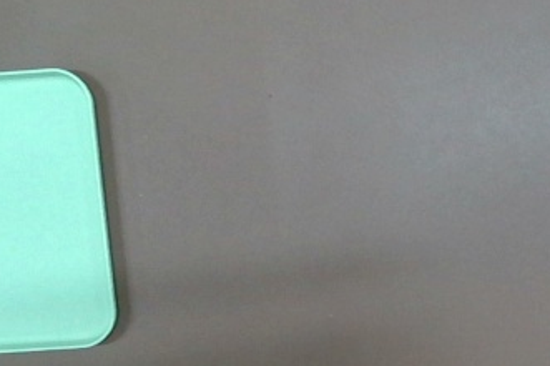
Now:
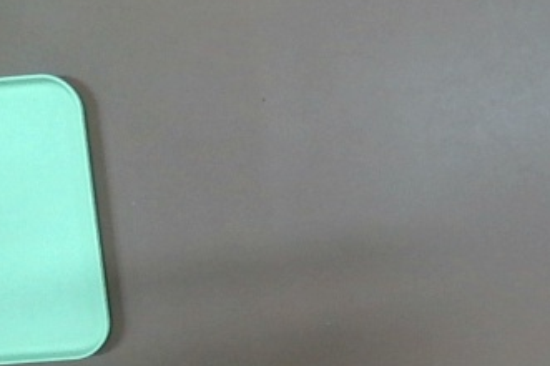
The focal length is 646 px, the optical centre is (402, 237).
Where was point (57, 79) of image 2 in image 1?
[68, 73]
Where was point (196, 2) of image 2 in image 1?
[205, 0]
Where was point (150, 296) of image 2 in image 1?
[155, 287]
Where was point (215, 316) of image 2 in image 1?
[219, 307]
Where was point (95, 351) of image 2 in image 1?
[101, 341]
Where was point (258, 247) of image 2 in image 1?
[262, 239]
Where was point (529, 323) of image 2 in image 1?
[526, 316]
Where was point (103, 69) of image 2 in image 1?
[113, 63]
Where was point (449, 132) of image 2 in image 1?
[450, 129]
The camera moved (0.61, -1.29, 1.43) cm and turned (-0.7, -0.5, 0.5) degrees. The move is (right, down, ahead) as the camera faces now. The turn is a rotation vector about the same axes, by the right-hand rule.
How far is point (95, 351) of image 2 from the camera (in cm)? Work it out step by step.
In image 1: (101, 341)
Lens distortion: small
Without the rotation = (101, 341) rotated by (0.7, 0.5, -0.5) degrees = (109, 335)
Shift in y = 335 - 351 = -16 px
Pixels from centre = 335 - 237 = 98 px
Depth = (focal length · move down - pixels from centre · move ahead) / shift = (646 · (-1.29) - 98 · 1.43) / (-16) = (-833.34 - 140.14) / (-16) = -973.48 / (-16) = 60.8 cm
